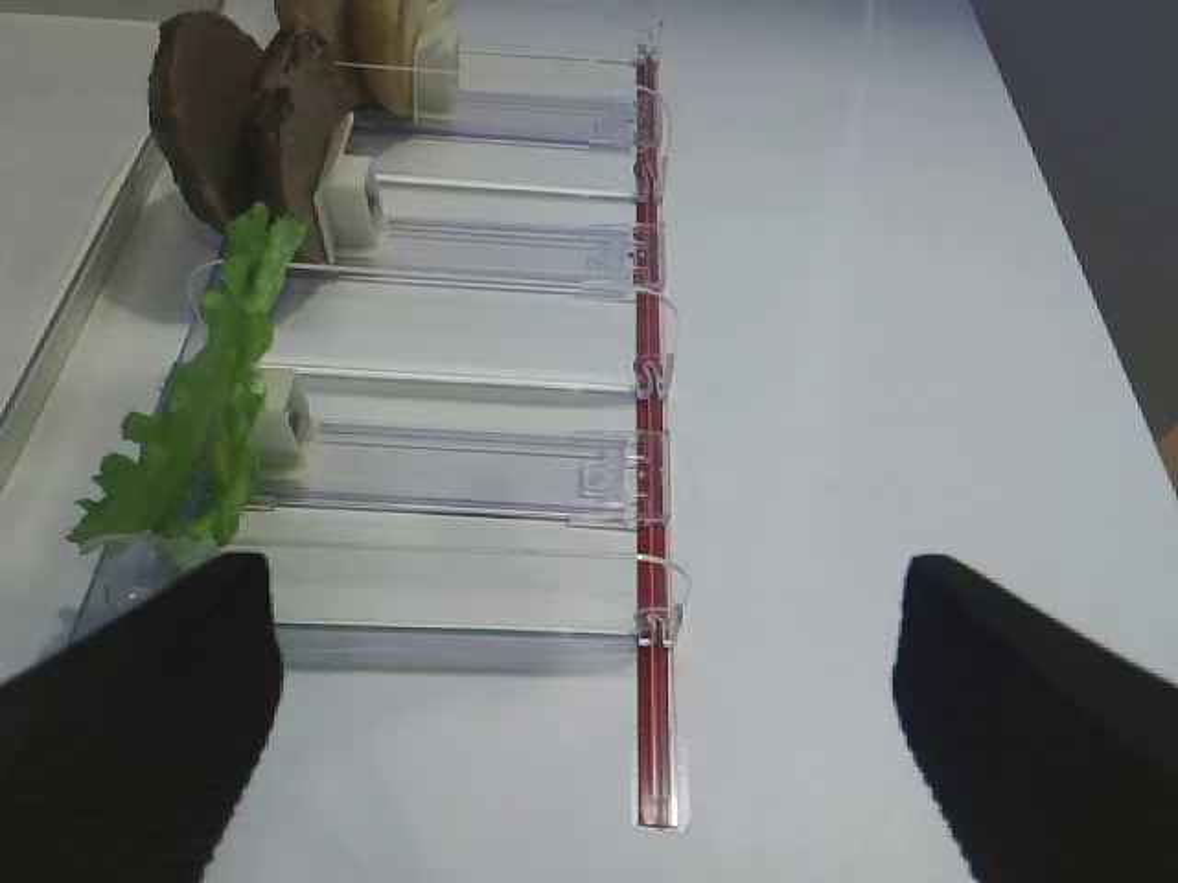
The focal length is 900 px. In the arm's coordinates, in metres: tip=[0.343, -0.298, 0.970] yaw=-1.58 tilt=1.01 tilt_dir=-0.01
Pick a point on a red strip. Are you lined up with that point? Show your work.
Red strip: at (648, 462)
Going straight down, the gripper lands at: (583, 847)
Error right in the picture ≈ 0.023 m
Error up in the picture ≈ 0.132 m
Picture right, in the arm's axes = (cos(yaw), sin(yaw)) = (cos(-1.58), sin(-1.58)) = (-0.009, -1.000)
Picture up, in the arm's axes = (-sin(yaw), cos(yaw)) = (1.000, -0.009)
Move = error right × picture right + error up × picture up = 0.023 × (-0.009, -1.000) + 0.132 × (1.000, -0.009) = (0.132, -0.024) m
Goal = tip + move = (0.343, -0.298) + (0.132, -0.024) = (0.475, -0.322) m
Distance to move = √(0.132² + (-0.024)²) = 0.134 m
Lined up (within 0.02 m)? 0.134 ≥ 0.02, so no
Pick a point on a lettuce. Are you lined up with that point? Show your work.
Lettuce: at (205, 414)
Going straight down, the gripper lands at: (583, 847)
Error right in the picture ≈ -0.101 m
Error up in the picture ≈ 0.087 m
Picture right, in the arm's axes = (cos(yaw), sin(yaw)) = (cos(-1.58), sin(-1.58)) = (-0.009, -1.000)
Picture up, in the arm's axes = (-sin(yaw), cos(yaw)) = (1.000, -0.009)
Move = error right × picture right + error up × picture up = -0.101 × (-0.009, -1.000) + 0.087 × (1.000, -0.009) = (0.088, 0.100) m
Goal = tip + move = (0.343, -0.298) + (0.088, 0.100) = (0.431, -0.198) m
Distance to move = √(0.088² + 0.100²) = 0.133 m
Lined up (within 0.02 m)? 0.133 ≥ 0.02, so no
